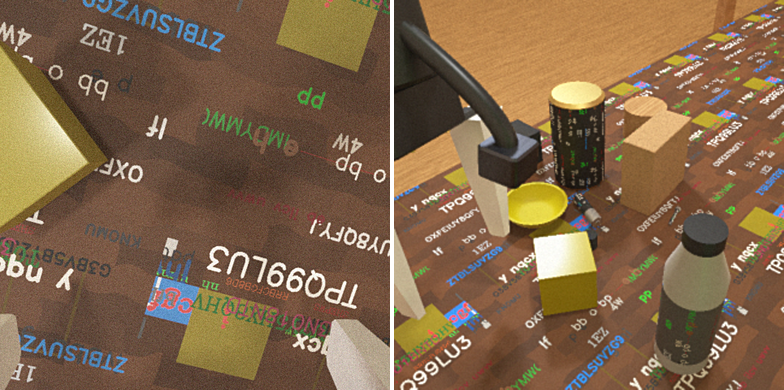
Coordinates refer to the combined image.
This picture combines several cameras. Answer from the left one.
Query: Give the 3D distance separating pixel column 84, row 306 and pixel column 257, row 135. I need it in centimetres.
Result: approx. 12.3 centimetres
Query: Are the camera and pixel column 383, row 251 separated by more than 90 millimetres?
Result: yes
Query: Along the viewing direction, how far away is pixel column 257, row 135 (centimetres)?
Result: approx. 18.1 centimetres
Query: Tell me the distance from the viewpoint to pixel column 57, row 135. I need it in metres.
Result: approx. 0.121 metres
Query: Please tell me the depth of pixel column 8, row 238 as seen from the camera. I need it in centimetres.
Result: approx. 17.3 centimetres
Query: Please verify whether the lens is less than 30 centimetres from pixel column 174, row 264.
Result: yes
